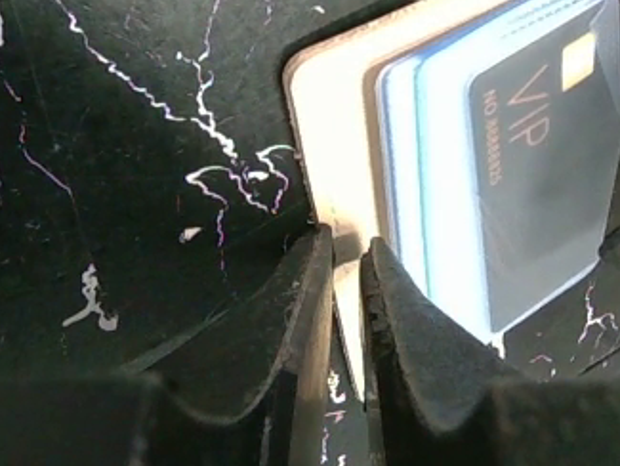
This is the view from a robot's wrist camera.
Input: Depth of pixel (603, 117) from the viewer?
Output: About 15.5 centimeters.
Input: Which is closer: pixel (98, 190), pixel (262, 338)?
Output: Pixel (262, 338).
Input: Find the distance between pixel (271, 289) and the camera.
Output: About 11.2 centimeters.
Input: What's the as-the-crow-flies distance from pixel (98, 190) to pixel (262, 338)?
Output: About 4.0 centimeters.
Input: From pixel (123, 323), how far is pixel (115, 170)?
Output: About 3.2 centimeters.
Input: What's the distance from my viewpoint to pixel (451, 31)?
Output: About 12.7 centimeters.
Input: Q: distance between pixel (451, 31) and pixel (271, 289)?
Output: About 5.5 centimeters.
